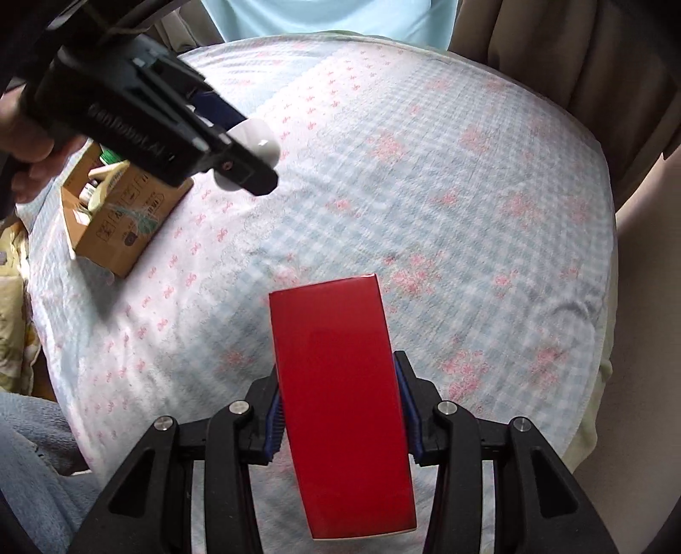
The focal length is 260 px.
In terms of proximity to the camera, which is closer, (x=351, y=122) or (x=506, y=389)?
(x=506, y=389)

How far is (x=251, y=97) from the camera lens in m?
0.36

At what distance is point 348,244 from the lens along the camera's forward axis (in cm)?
24.6

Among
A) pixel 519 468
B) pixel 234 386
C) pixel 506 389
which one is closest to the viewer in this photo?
pixel 519 468

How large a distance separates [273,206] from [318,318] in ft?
0.72

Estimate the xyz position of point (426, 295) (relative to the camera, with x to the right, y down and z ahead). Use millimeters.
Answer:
(75, 5, 221)

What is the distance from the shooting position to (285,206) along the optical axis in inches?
10.64

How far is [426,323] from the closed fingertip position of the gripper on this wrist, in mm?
110

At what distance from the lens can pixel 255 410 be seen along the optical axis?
0.08 m

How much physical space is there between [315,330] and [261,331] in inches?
6.12

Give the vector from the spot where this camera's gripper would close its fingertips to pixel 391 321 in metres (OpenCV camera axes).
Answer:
(0.042, -0.009, 0.089)

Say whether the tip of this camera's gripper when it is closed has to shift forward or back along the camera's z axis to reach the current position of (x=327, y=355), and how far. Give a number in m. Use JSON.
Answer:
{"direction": "back", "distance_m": 0.042}

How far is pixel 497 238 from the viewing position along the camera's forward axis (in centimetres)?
22.7

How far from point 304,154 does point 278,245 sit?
0.431 feet

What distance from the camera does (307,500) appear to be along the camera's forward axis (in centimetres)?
7.6

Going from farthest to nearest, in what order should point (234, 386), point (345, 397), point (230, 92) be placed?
point (230, 92)
point (234, 386)
point (345, 397)

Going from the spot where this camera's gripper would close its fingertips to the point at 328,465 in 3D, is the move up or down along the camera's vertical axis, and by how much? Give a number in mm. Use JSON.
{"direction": "down", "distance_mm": 26}

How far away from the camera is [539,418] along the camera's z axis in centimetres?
16.4

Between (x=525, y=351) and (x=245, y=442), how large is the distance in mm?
230

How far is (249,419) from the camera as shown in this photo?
7.5 centimetres

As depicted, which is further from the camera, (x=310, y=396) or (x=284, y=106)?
(x=284, y=106)

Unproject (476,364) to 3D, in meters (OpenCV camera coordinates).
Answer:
(0.115, 0.063, 0.194)

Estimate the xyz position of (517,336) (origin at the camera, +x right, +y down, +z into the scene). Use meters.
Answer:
(0.159, 0.042, 0.194)

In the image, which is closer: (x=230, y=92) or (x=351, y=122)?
(x=351, y=122)

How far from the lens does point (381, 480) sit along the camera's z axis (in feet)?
0.24

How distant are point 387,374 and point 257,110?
1.461ft

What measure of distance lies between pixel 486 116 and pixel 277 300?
0.41 m
